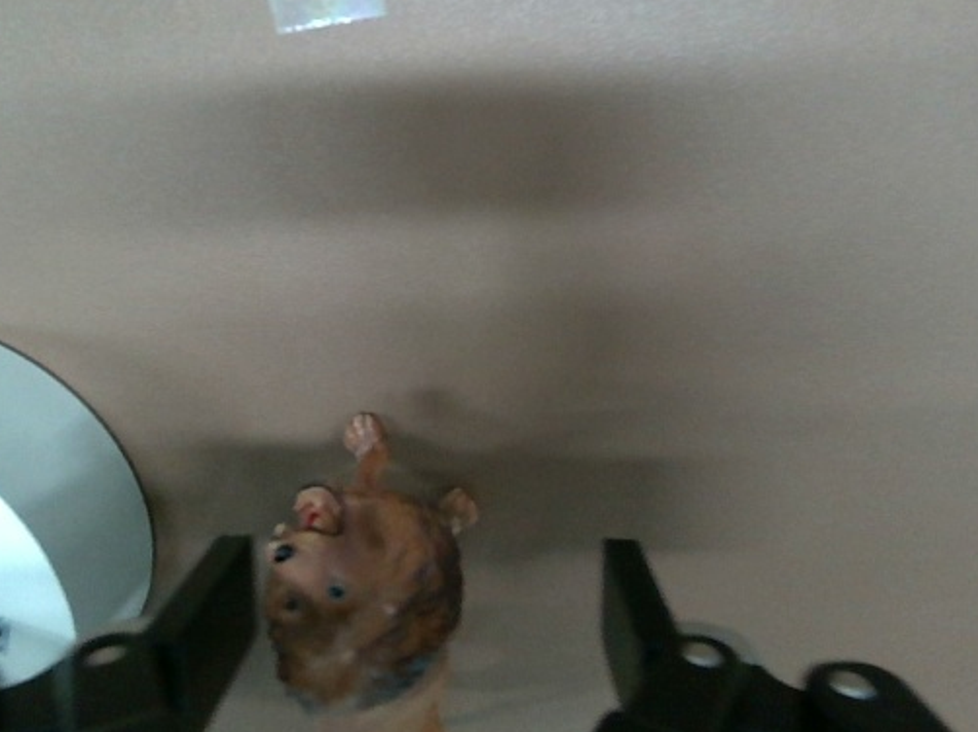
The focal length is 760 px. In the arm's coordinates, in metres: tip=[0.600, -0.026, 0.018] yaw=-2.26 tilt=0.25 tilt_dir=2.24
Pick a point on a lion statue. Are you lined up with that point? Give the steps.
Lion statue: pixel (359, 588)
Spot straight below the gripper: (428, 568)
Gap right in the picture ≈ -0.007 m
Gap up in the picture ≈ 0.023 m (as if seen from straight overhead; perspective puts the point's pixel below the landing spot)
Picture right, in the arm's axes = (cos(yaw), sin(yaw)) = (cos(-2.26), sin(-2.26)) = (-0.636, -0.772)
Picture up, in the arm's axes = (-sin(yaw), cos(yaw)) = (0.772, -0.636)
Move = gap right × picture right + gap up × picture up = -0.007 × (-0.636, -0.772) + 0.023 × (0.772, -0.636) = (0.022, -0.009) m
New position = tip + move = (0.600, -0.026) + (0.022, -0.009) = (0.622, -0.035) m
Length of the move = √(0.022² + (-0.009)²) = 0.024 m
Lined up (within 0.02 m)? 0.024 ≥ 0.02, so no
